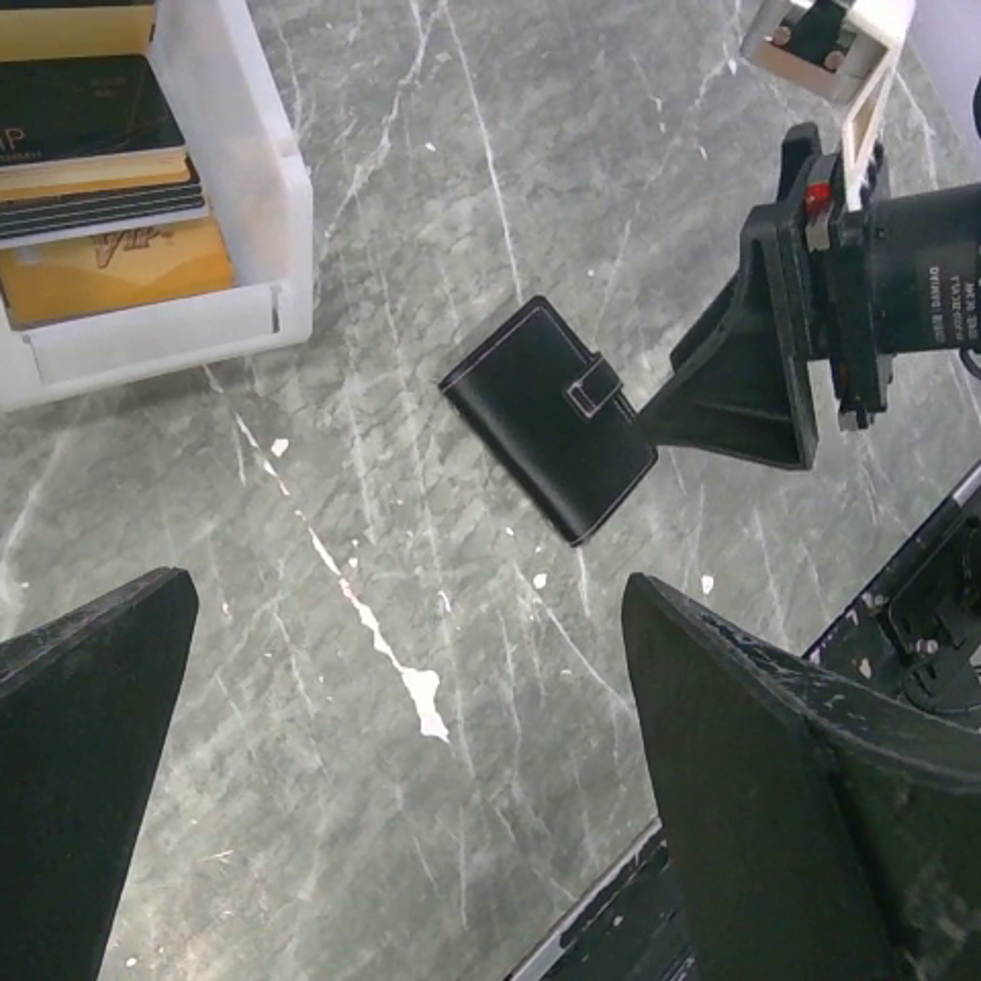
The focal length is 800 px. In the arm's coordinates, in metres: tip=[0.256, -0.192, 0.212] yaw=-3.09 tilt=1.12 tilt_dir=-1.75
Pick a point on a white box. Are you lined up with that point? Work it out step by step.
White box: at (205, 52)
Going straight down, the gripper lands at: (240, 628)
Gap right in the picture ≈ -0.036 m
Gap up in the picture ≈ 0.218 m
Picture right, in the arm's axes = (cos(yaw), sin(yaw)) = (cos(-3.09), sin(-3.09)) = (-0.999, -0.052)
Picture up, in the arm's axes = (-sin(yaw), cos(yaw)) = (0.052, -0.999)
Move = gap right × picture right + gap up × picture up = -0.036 × (-0.999, -0.052) + 0.218 × (0.052, -0.999) = (0.047, -0.216) m
Goal = tip + move = (0.256, -0.192) + (0.047, -0.216) = (0.303, -0.408) m
Length of the move = √(0.047² + (-0.216)²) = 0.221 m
Lined up (within 0.02 m)? 0.221 ≥ 0.02, so no
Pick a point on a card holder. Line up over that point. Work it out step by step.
Card holder: at (542, 399)
Going straight down, the gripper lands at: (240, 628)
Gap right in the picture ≈ 0.138 m
Gap up in the picture ≈ 0.113 m
Picture right, in the arm's axes = (cos(yaw), sin(yaw)) = (cos(-3.09), sin(-3.09)) = (-0.999, -0.052)
Picture up, in the arm's axes = (-sin(yaw), cos(yaw)) = (0.052, -0.999)
Move = gap right × picture right + gap up × picture up = 0.138 × (-0.999, -0.052) + 0.113 × (0.052, -0.999) = (-0.132, -0.120) m
Goal = tip + move = (0.256, -0.192) + (-0.132, -0.120) = (0.124, -0.312) m
Length of the move = √((-0.132)² + (-0.120)²) = 0.178 m
Lined up to begin with (within 0.02 m)? 0.178 ≥ 0.02, so no
